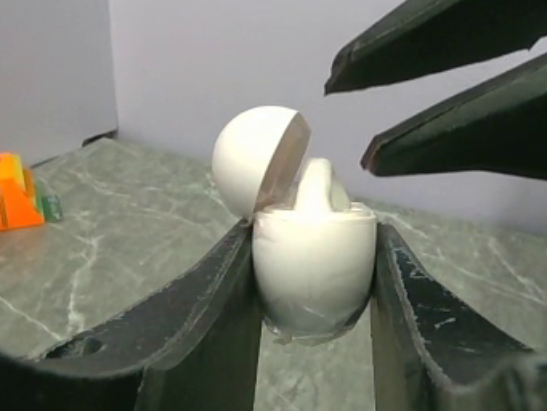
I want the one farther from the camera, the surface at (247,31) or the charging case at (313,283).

The surface at (247,31)

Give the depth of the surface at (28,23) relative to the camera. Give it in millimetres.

870 mm

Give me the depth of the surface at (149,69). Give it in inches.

39.1 in

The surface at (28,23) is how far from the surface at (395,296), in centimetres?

88.6 cm

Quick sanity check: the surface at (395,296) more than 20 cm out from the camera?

No

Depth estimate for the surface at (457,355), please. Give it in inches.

2.9 in

